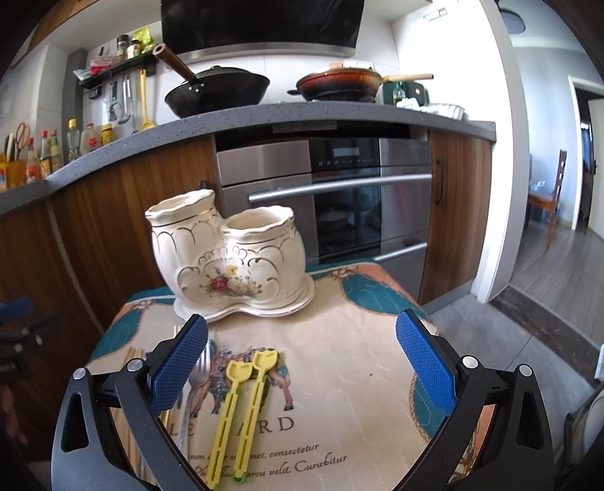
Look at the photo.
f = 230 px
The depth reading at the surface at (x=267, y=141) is 491 mm.
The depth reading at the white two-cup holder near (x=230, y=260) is 227 mm.
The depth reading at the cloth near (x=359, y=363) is 194 mm.
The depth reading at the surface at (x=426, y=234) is 689 mm.
